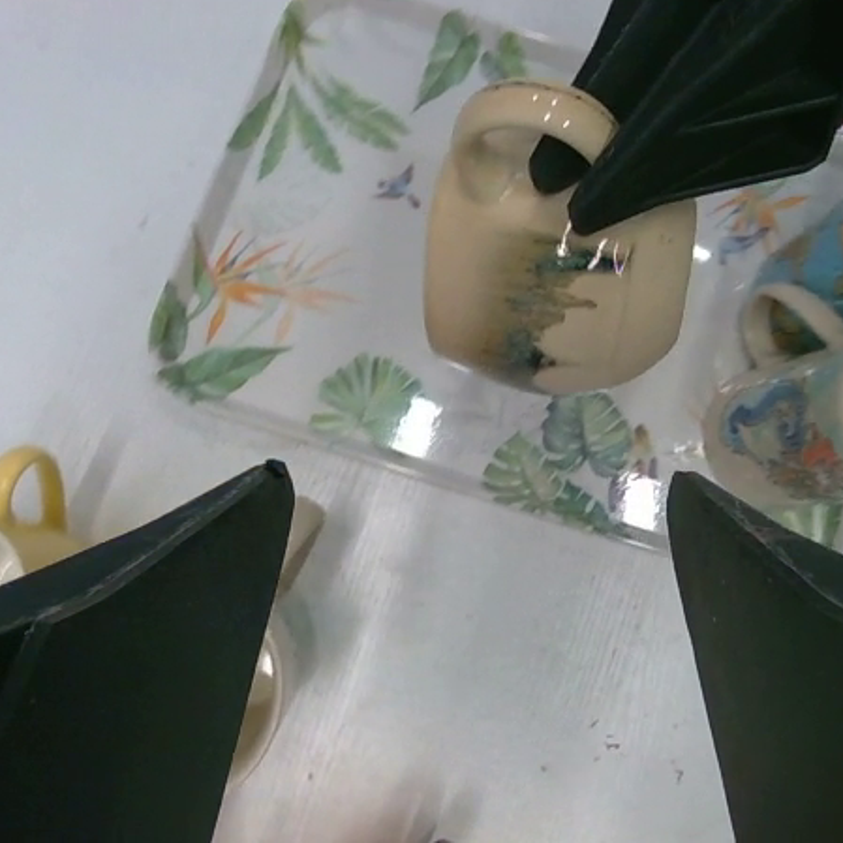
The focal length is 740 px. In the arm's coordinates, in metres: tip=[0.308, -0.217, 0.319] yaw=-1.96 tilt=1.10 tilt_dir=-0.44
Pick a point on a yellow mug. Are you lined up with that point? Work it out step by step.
Yellow mug: at (42, 541)
Where the gripper would land, going straight down: (455, 532)
Gap right in the image ~ -0.207 m
Gap up in the image ~ -0.009 m
Image right, in the arm's axes = (cos(yaw), sin(yaw)) = (cos(-1.96), sin(-1.96)) = (-0.379, -0.925)
Image up, in the arm's axes = (-sin(yaw), cos(yaw)) = (0.925, -0.379)
Move = gap right * image right + gap up * image up = -0.207 * (-0.379, -0.925) + (-0.009) * (0.925, -0.379) = (0.070, 0.195) m
Goal = tip + move = (0.308, -0.217) + (0.070, 0.195) = (0.378, -0.022) m
Distance to move = sqrt(0.070**2 + 0.195**2) = 0.207 m
Lined up (within 0.02 m)? 0.207 >= 0.02, so no
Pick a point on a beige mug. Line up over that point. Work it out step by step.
Beige mug: at (537, 306)
Where the gripper would land, going straight down: (455, 532)
Gap right in the image ~ 0.023 m
Gap up in the image ~ 0.066 m
Image right, in the arm's axes = (cos(yaw), sin(yaw)) = (cos(-1.96), sin(-1.96)) = (-0.379, -0.925)
Image up, in the arm's axes = (-sin(yaw), cos(yaw)) = (0.925, -0.379)
Move = gap right * image right + gap up * image up = 0.023 * (-0.379, -0.925) + 0.066 * (0.925, -0.379) = (0.052, -0.046) m
Goal = tip + move = (0.308, -0.217) + (0.052, -0.046) = (0.360, -0.263) m
Distance to move = sqrt(0.052**2 + (-0.046)**2) = 0.069 m
Lined up before moving (within 0.02 m)? 0.069 >= 0.02, so no
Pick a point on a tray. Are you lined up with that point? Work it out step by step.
Tray: at (288, 318)
Where the gripper would land, going straight down: (455, 532)
Gap right in the image ~ -0.107 m
Gap up in the image ~ 0.130 m
Image right, in the arm's axes = (cos(yaw), sin(yaw)) = (cos(-1.96), sin(-1.96)) = (-0.379, -0.925)
Image up, in the arm's axes = (-sin(yaw), cos(yaw)) = (0.925, -0.379)
Move = gap right * image right + gap up * image up = -0.107 * (-0.379, -0.925) + 0.130 * (0.925, -0.379) = (0.161, 0.050) m
Goal = tip + move = (0.308, -0.217) + (0.161, 0.050) = (0.469, -0.167) m
Distance to move = sqrt(0.161**2 + 0.050**2) = 0.169 m
Lined up (within 0.02 m)? 0.169 >= 0.02, so no
